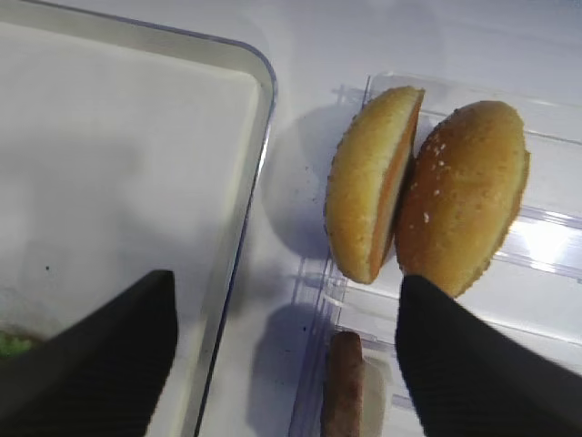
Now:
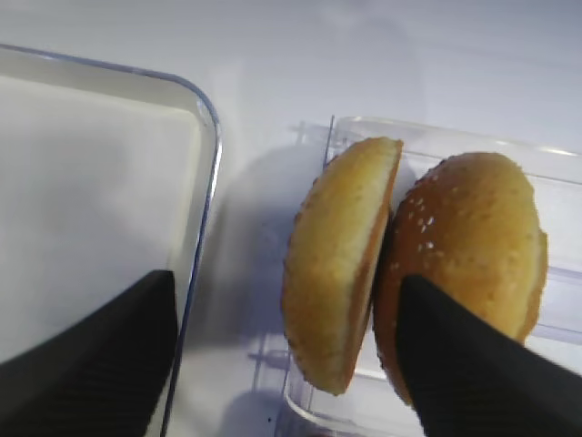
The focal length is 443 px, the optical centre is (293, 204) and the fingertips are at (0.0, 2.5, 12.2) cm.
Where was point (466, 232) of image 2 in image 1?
[468, 150]
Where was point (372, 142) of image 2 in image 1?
[401, 88]
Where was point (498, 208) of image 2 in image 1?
[494, 133]
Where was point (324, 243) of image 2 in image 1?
[361, 153]
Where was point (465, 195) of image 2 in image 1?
[470, 125]
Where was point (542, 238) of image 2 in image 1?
[526, 156]
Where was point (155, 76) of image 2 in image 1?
[226, 42]
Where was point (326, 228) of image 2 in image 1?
[363, 143]
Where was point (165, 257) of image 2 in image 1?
[223, 194]
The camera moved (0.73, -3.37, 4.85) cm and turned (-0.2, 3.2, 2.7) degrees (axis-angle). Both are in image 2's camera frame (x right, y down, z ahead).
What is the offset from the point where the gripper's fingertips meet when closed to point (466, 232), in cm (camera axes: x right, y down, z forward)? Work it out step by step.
In image 1: (468, 150)
Lens distortion: small
With the camera's turn undone = (468, 150) rotated by (0.2, -3.2, -2.7) degrees = (437, 142)
Parallax in y = 142 - 232 = -90 px
Pixels from centre = 142 - 204 = -62 px
Depth = (focal length · move down - pixels from centre · move ahead) / parallax = (443 · (-3.37) - (-62) · 4.85) / (-90) = (-1492.91 - (-300.7)) / (-90) = -1192.21 / (-90) = 13.2 cm
Right of the camera = (x - centre x) · depth / focal length = (466 - 293) · 13.2 / 443 = 5.2 cm
Down from the camera = (y - centre y) · depth / focal length = (232 - 204) · 13.2 / 443 = 0.8 cm
From the fingertips = (right, down, depth) - fingertips = (5.2, 0.8, 13.2) - (0.0, 2.5, 12.2) = (5.2, -1.7, 1.0) cm
Is that point where the fingertips would close? no
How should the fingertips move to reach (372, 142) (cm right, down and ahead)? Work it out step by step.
In image 1: (401, 88)
Lens distortion: small
With the camera's turn undone = (401, 88) rotated by (0.2, -3.2, -2.7) degrees = (370, 83)
Parallax in y = 83 - 142 = -59 px
Pixels from centre = 83 - 204 = -121 px
Depth = (focal length · move down - pixels from centre · move ahead) / parallax = (443 · (-3.37) - (-121) · 4.85) / (-59) = (-1492.91 - (-586.85)) / (-59) = -906.06 / (-59) = 15.4 cm
Right of the camera = (x - centre x) · depth / focal length = (372 - 293) · 15.4 / 443 = 2.7 cm
Down from the camera = (y - centre y) · depth / focal length = (142 - 204) · 15.4 / 443 = -2.2 cm
From the fingertips = (right, down, depth) - fingertips = (2.7, -2.2, 15.4) - (0.0, 2.5, 12.2) = (2.7, -4.7, 3.2) cm
Is that point where the fingertips would close? no
